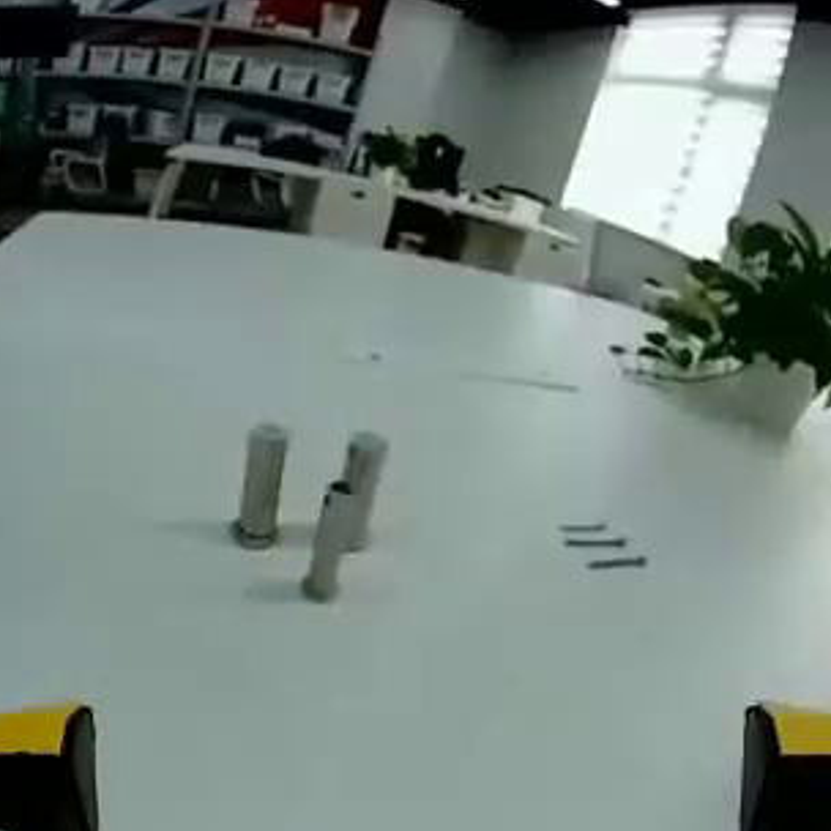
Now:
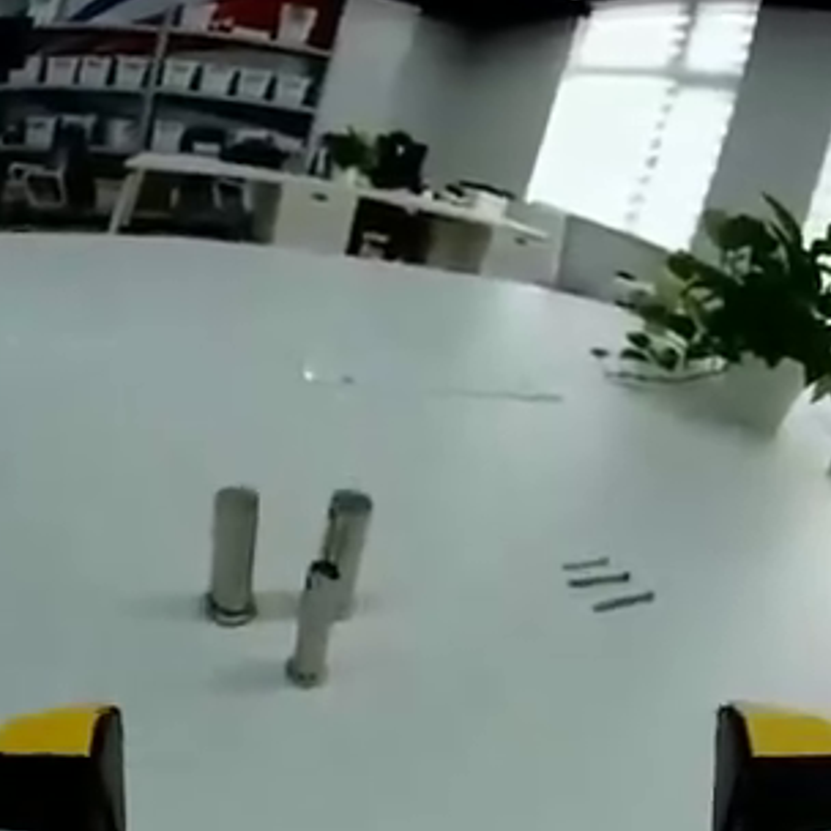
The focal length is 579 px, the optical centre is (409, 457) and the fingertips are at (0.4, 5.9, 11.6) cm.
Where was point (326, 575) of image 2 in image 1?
[342, 493]
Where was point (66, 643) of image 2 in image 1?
[95, 571]
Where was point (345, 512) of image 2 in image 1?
[364, 450]
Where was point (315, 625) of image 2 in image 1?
[328, 551]
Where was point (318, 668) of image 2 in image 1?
[330, 587]
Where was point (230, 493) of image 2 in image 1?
[261, 433]
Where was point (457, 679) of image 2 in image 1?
[457, 609]
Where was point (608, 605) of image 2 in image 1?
[601, 564]
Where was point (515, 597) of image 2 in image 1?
[517, 549]
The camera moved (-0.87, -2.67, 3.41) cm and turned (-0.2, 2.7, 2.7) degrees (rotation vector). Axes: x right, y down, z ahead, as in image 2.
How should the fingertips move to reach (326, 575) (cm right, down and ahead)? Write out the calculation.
In image 1: (342, 493)
Lens distortion: small
Corrected for the turn = (342, 493) rotated by (0.2, -2.7, -2.7) degrees = (316, 495)
Parallax in y = 495 - 575 = -80 px
Pixels from centre = 495 - 457 = 38 px
Depth = (focal length × move down - pixels from centre × move ahead) / parallax = (579 × (-2.67) - 38 × 3.41) / (-80) = (-1545.93 - 129.58) / (-80) = -1675.51 / (-80) = 20.9 cm
Right of the camera = (x - centre x) × depth / focal length = (326 - 409) × 20.9 / 579 = -3.0 cm
Down from the camera = (y - centre y) × depth / focal length = (575 - 457) × 20.9 / 579 = 4.3 cm
From the fingertips = (right, down, depth) - fingertips = (-3.0, 4.3, 20.9) - (0.4, 5.9, 11.6) = (-3.4, -1.6, 9.3) cm
Between the fingers? no
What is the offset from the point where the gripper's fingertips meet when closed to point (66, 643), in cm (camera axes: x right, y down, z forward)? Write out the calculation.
In image 1: (95, 571)
Lens distortion: too large to triangulate
Estimated depth ≈ 21.6 cm
Right of the camera ≈ -15.3 cm
Down from the camera ≈ 8.3 cm
From the fingertips = (right, down, depth) - fingertips = (-15.3, 8.3, 21.6) - (0.4, 5.9, 11.6) = (-15.7, 2.4, 10.0) cm
Between the fingers? no
